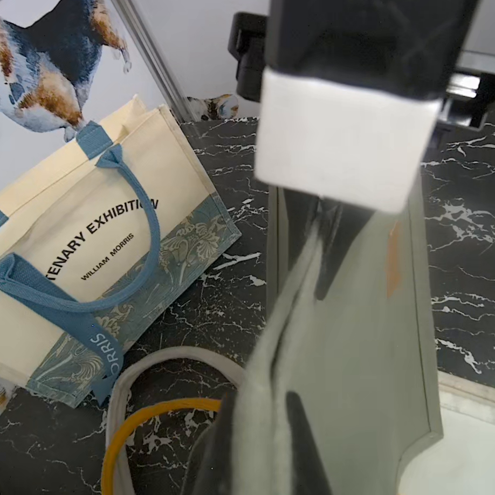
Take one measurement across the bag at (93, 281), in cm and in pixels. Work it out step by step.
Real size: about 25.7 cm
Opposite edges: (6, 188), (141, 333)
Size in pixels = sqrt((141 - 6)^2 + (333 - 188)^2) = 198 px
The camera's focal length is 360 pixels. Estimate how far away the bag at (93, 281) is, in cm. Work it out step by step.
Distance from the camera = focal length * real size / size in pixels = 360 * 25.7 / 198 = 46.7 cm
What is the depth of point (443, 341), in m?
0.414
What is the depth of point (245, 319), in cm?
51.0
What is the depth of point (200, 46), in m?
0.798
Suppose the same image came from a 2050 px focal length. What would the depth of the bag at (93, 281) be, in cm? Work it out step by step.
Distance from the camera = focal length * real size / size in pixels = 2050 * 25.7 / 198 = 266.1 cm
